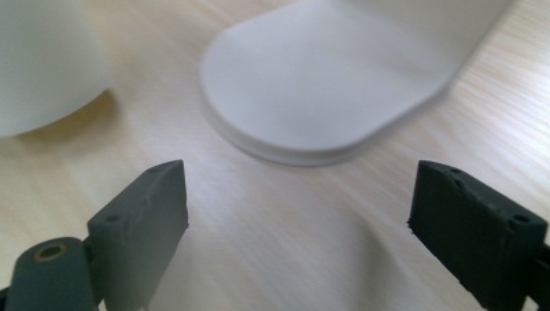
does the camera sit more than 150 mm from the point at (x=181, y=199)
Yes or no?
No.
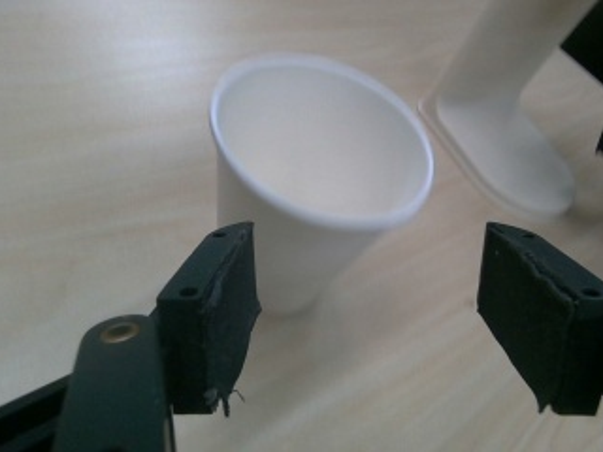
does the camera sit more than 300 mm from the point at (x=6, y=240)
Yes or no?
No.
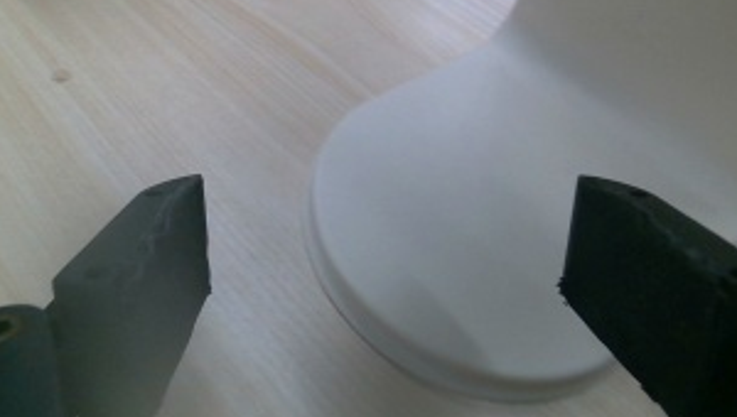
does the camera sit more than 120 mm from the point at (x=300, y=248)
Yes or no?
Yes.
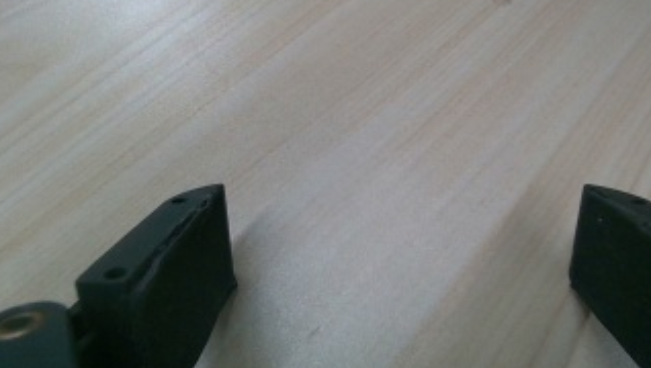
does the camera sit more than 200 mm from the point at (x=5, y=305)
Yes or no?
No.
